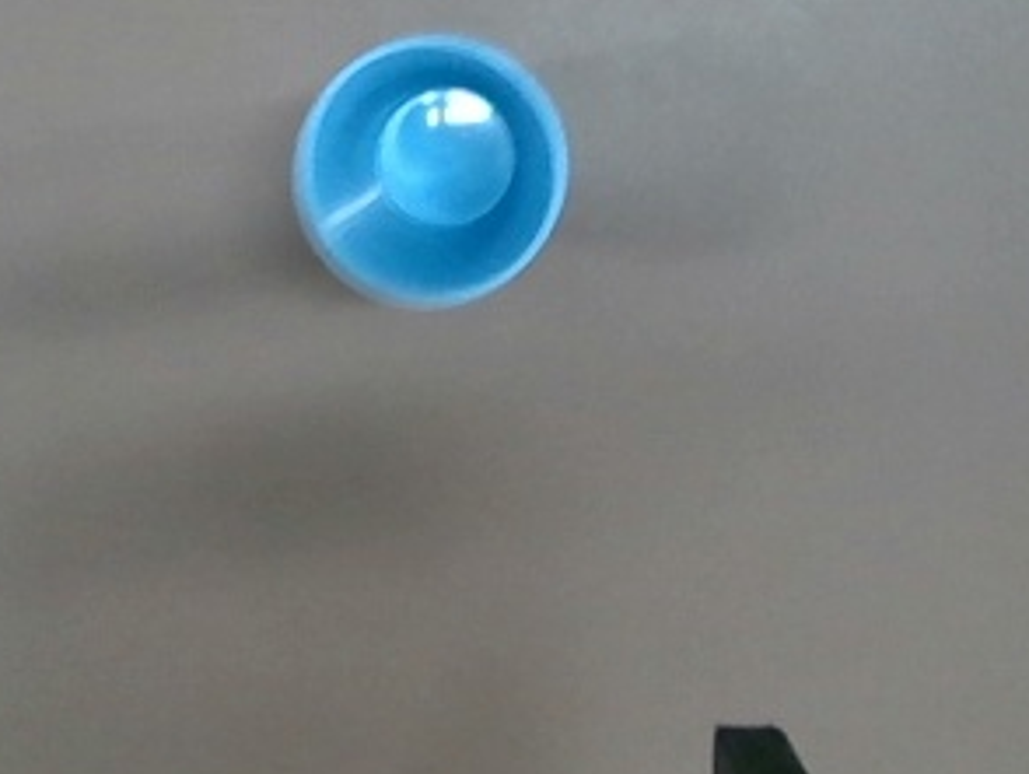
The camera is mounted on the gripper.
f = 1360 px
**Question:** More than 20 cm wide: is that true of the blue cup seen at (432,152)? Reply YES or NO.
**Answer:** NO.

**Question:** Camera distance of the blue cup seen at (432,152)?
**Answer:** About 50.0 cm.

